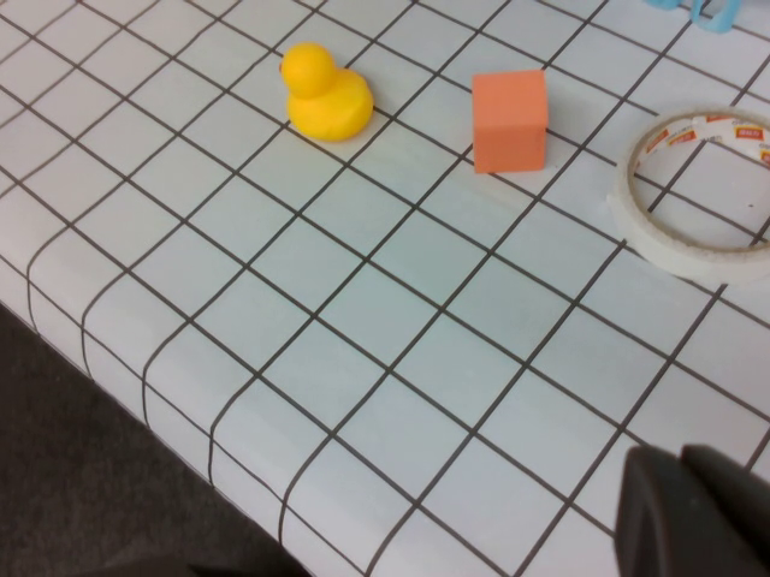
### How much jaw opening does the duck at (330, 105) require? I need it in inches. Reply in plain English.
The duck at (330, 105) measures 2.1 in across.

